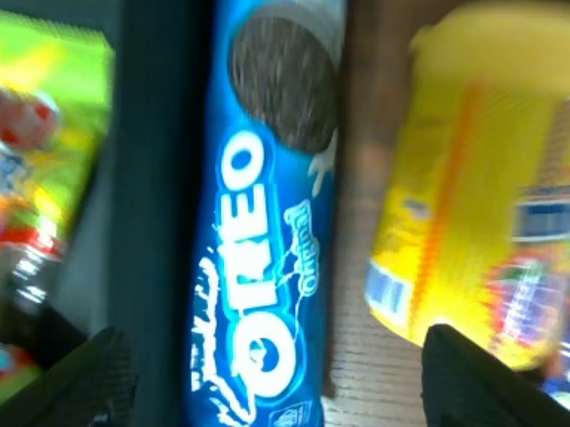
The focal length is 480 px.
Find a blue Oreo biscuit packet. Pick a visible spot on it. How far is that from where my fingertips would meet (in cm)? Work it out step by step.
Where the fingertips would meet: pixel (269, 364), depth ~ 9.5 cm
Blue Oreo biscuit packet: pixel (266, 206), depth ~ 15.1 cm
Forward = object depth - fingertip depth = 15.1 - 9.5 = 5.6 cm
Right of the fingertips ~ -0.1 cm
Down from the fingertips ~ -2.9 cm
Total distance = sqrt(forward**2 + right**2 + down**2) = sqrt(5.6**2 + (-0.1)**2 + (-2.9)**2) = 6.3 cm
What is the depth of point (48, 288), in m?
0.206
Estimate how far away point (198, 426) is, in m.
0.169
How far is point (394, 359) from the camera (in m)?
0.187
